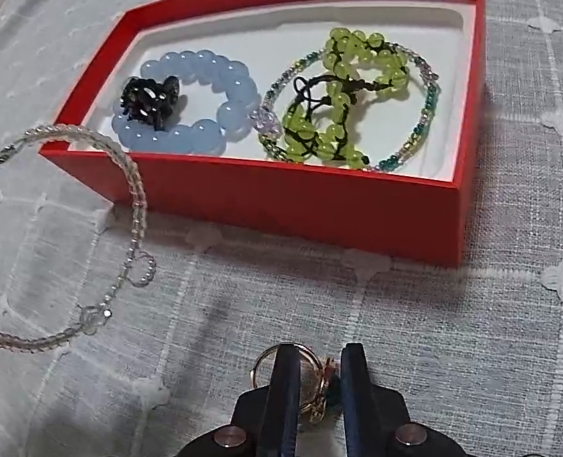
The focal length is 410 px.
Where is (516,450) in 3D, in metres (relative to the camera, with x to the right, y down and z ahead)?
(0.069, 0.066, 0.094)

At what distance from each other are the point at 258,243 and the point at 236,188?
0.129ft

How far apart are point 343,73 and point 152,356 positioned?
13.2cm

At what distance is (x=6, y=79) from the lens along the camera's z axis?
423 millimetres

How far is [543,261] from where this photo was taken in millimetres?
116

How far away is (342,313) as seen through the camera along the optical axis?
138 mm

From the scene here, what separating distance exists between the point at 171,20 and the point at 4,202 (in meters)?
0.197

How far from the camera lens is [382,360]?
0.410 feet

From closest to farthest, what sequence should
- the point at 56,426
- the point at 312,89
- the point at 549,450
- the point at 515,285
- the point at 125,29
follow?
the point at 549,450 → the point at 515,285 → the point at 312,89 → the point at 56,426 → the point at 125,29

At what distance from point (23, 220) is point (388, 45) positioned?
25.0cm

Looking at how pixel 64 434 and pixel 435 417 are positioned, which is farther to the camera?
pixel 64 434

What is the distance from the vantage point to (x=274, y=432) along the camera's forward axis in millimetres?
77

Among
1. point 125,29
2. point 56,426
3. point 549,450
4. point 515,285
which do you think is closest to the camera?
point 549,450

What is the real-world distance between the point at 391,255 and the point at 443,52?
7.4 cm

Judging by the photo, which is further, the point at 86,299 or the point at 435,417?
the point at 86,299

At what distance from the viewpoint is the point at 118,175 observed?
0.161m

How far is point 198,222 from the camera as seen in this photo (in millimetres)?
180

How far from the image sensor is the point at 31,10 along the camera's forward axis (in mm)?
533

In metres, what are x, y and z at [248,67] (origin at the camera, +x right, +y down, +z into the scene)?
(-0.014, -0.065, 0.155)

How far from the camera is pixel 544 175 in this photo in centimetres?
12.8

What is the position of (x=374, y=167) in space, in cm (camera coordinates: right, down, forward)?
(2.8, -1.9, 11.9)

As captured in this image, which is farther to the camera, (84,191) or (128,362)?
(84,191)

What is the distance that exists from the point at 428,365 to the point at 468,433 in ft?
0.085
